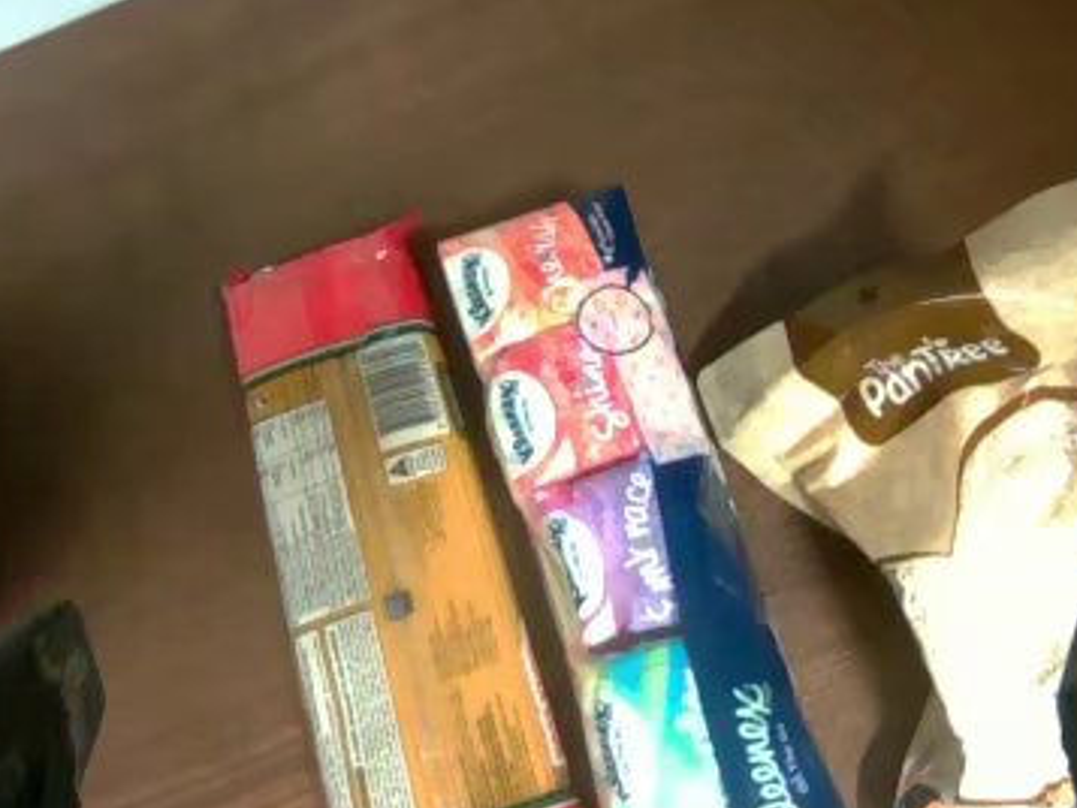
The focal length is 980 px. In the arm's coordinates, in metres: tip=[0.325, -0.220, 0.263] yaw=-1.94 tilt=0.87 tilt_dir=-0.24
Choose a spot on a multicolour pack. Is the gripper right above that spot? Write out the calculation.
Multicolour pack: pixel (707, 764)
Going straight down, the gripper lands at: (692, 719)
Offset right in the picture ≈ 0.003 m
Offset up in the picture ≈ -0.012 m
Picture right, in the arm's axes = (cos(yaw), sin(yaw)) = (cos(-1.94), sin(-1.94)) = (-0.361, -0.933)
Picture up, in the arm's axes = (-sin(yaw), cos(yaw)) = (0.933, -0.361)
Move = offset right × picture right + offset up × picture up = 0.003 × (-0.361, -0.933) + (-0.012) × (0.933, -0.361) = (-0.012, 0.002) m
Target = tip + move = (0.325, -0.220) + (-0.012, 0.002) = (0.313, -0.218) m
Length of the move = √((-0.012)² + 0.002²) = 0.012 m
Lined up (within 0.02 m)? 0.012 < 0.02, so yes
